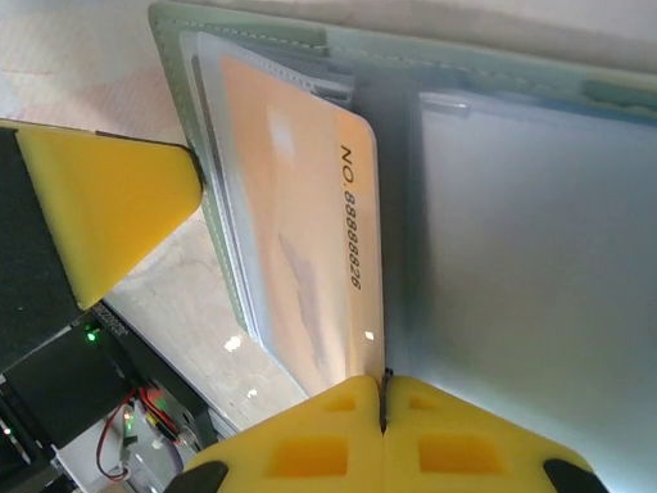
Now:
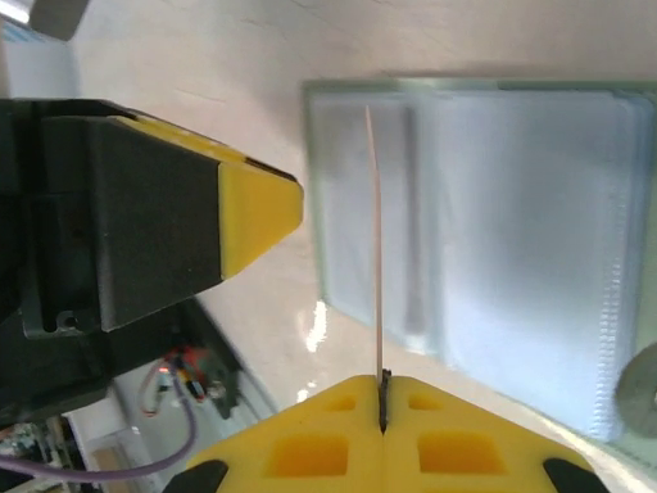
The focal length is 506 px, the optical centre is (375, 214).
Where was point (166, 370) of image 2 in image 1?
[129, 415]
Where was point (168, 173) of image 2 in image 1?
moved
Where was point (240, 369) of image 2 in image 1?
[206, 406]
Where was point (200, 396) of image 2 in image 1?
[175, 438]
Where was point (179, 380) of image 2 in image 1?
[149, 421]
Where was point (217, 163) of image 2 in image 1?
moved
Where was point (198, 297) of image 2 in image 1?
[137, 329]
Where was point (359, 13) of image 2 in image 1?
out of view
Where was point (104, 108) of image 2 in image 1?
moved
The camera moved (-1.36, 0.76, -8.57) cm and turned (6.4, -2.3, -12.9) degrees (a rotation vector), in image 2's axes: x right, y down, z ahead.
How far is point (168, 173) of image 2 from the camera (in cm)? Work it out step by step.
Match in image 1: it moved, so can't triangulate
Depth ≈ 13.8 cm
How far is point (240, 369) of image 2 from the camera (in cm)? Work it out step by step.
Match in image 1: (206, 406)
Lens distortion: small
Without the rotation = (206, 406) rotated by (-6.4, 2.3, 12.9) degrees = (175, 427)
Disparity in x = 175 − 240 = -65 px
Pixels from centre = 175 − 375 = -200 px
Depth = (focal length × move right − pixels from centre × move ahead) / disparity = (506 × (-1.36) − (-200) × (-8.57)) / (-65) = (-688.16 − 1714) / (-65) = -2402.16 / (-65) = 37.0 cm
